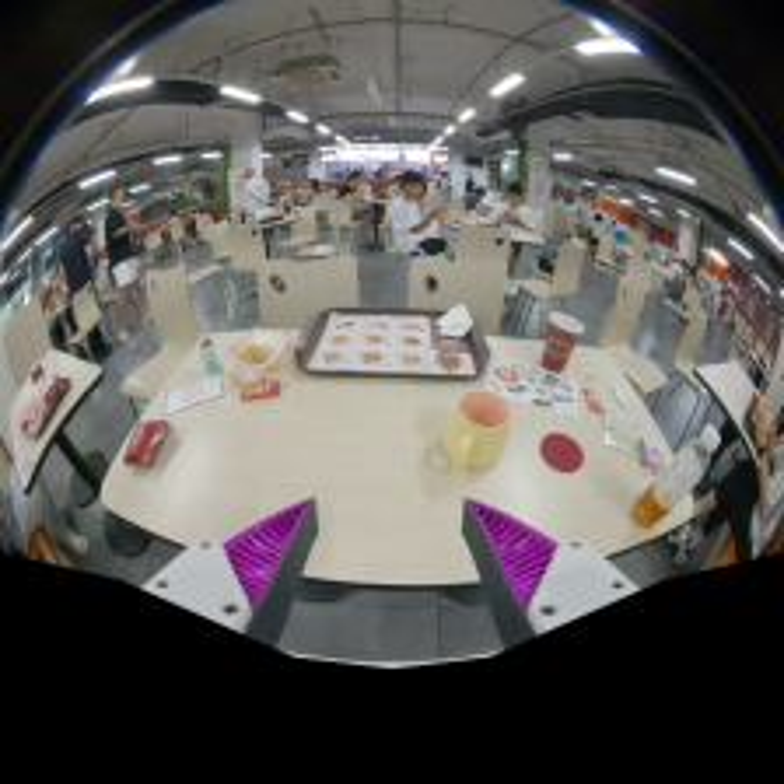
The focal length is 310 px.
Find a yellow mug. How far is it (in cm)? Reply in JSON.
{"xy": [477, 428], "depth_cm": 41.6}
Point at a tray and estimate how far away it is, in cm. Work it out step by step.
Position in the image: (386, 344)
Edge pixels: (299, 343), (484, 343)
Size in the image = 484 - 299 = 185 px
Actual size ≈ 43.9 cm
Distance from the camera = focal length * actual size / size in the image = 310 * 43.9 / 185 = 73.6 cm
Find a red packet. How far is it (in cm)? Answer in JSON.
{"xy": [148, 446], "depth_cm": 43.0}
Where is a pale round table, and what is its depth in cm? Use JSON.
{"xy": [351, 474], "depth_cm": 45.8}
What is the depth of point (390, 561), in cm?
35.0
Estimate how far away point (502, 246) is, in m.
1.707
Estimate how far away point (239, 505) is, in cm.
39.8
